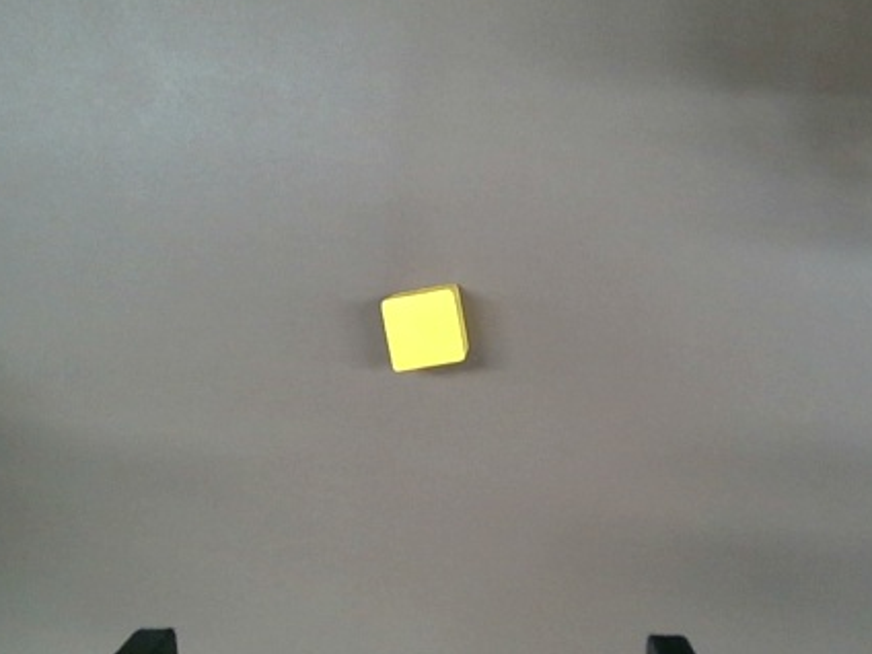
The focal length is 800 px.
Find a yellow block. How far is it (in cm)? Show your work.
Position in the image: (422, 319)
Endpoints: (419, 290), (432, 367)
Apparent span = √((432 − 419)² + (367 − 290)²) = 78 px
True span ≈ 5.2 cm
Distance = focal length × true span ÷ apparent span = 800 × 5.2 ÷ 78 = 53.3 cm
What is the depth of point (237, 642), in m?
0.632
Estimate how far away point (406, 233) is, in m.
0.570
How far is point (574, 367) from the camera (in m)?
0.580
